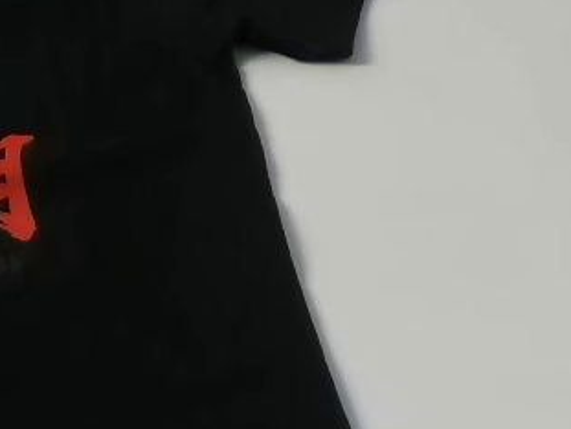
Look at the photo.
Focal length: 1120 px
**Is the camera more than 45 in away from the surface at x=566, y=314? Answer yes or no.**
no

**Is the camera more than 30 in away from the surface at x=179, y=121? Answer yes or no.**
no

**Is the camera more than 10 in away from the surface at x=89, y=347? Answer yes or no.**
yes

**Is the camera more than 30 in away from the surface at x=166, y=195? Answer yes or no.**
no

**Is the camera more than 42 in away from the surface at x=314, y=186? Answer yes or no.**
no

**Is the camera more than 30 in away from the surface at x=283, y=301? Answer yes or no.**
no

